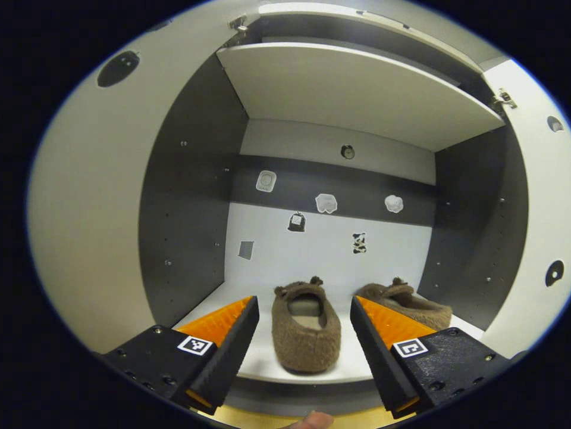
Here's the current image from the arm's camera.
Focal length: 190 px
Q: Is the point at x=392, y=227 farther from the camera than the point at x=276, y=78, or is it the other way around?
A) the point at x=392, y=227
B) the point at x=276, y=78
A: A)
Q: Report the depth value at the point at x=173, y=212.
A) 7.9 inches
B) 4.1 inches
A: A)
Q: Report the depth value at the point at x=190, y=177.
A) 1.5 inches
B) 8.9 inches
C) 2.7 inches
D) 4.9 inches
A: B)
